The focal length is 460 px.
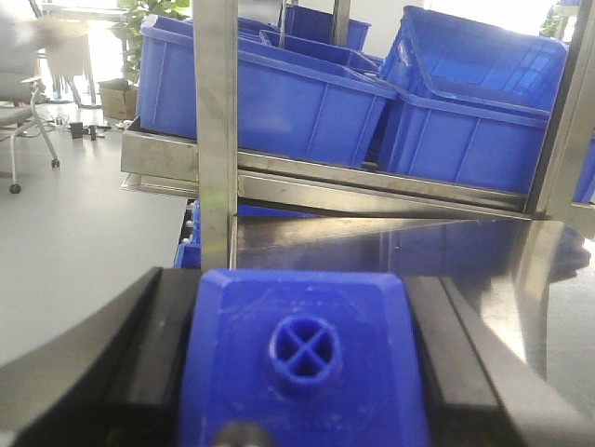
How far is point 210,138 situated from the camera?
2.333ft

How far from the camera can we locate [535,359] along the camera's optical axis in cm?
49.3

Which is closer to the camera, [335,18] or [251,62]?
[251,62]

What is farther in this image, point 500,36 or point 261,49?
point 500,36

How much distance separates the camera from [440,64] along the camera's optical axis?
1.128 metres

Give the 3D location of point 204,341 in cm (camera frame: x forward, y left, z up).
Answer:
(8.3, 1.5, -2.5)

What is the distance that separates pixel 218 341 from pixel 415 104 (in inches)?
31.86

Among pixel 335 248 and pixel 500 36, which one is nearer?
pixel 335 248

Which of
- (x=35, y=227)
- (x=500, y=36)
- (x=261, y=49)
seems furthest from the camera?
(x=35, y=227)

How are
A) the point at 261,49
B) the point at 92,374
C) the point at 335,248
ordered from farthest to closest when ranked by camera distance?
1. the point at 261,49
2. the point at 335,248
3. the point at 92,374

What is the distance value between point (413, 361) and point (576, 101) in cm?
87.4

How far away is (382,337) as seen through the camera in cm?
8.4

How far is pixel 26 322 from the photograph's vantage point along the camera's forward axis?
1572mm

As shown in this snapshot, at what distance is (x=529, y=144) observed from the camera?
883 millimetres

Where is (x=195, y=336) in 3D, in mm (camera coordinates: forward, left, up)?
(86, 17, -25)

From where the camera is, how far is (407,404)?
3.08 inches

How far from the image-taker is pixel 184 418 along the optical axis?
0.078 m

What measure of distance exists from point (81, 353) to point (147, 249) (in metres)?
2.092

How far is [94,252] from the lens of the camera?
2.026m

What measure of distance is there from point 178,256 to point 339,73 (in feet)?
1.998

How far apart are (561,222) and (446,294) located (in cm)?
88.6

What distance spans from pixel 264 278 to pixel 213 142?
0.643 meters

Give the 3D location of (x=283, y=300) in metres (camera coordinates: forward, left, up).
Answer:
(0.088, 0.000, -0.019)
